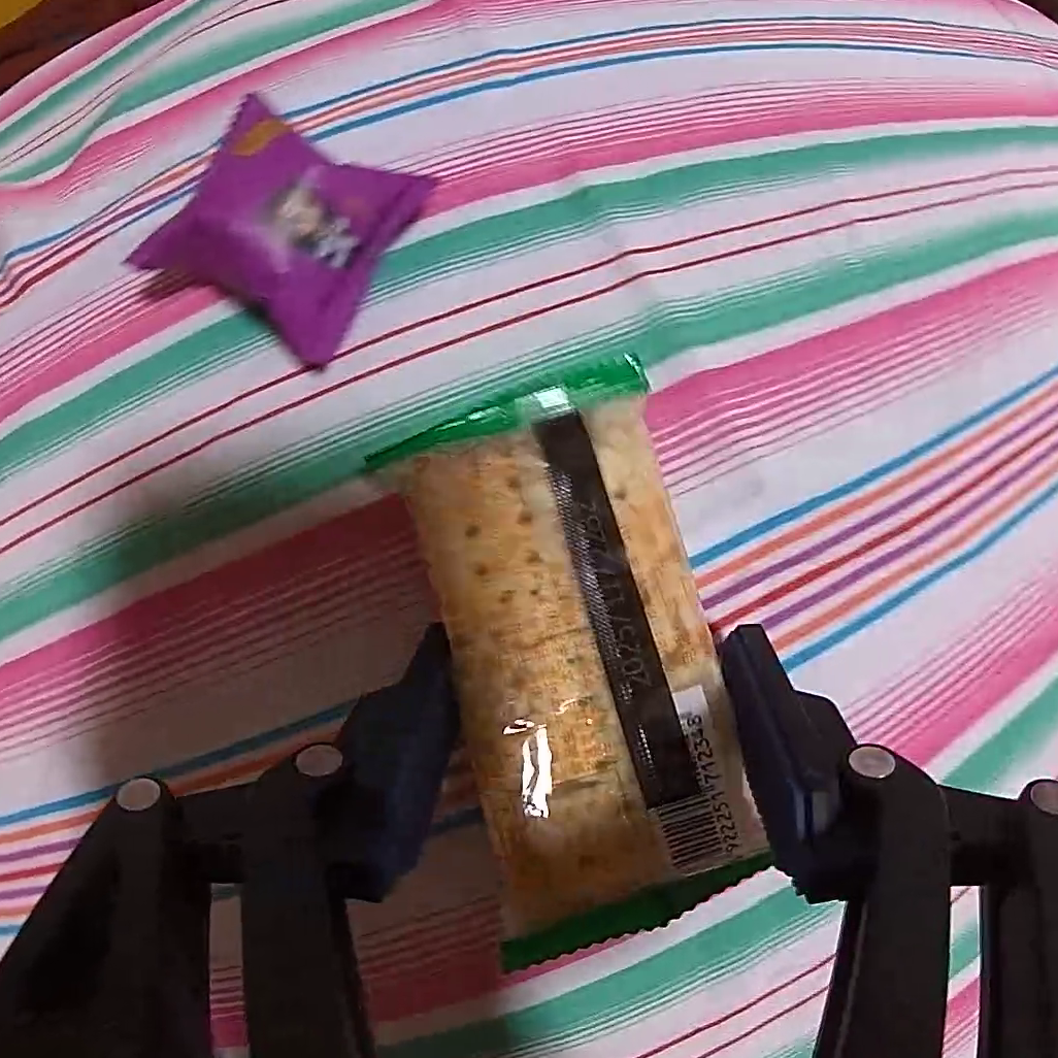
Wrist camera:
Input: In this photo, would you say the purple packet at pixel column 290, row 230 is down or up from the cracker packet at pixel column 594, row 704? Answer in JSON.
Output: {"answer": "up"}
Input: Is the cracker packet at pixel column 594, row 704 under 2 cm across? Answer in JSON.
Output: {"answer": false}
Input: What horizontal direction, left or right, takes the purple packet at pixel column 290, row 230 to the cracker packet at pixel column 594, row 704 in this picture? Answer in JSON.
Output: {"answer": "right"}
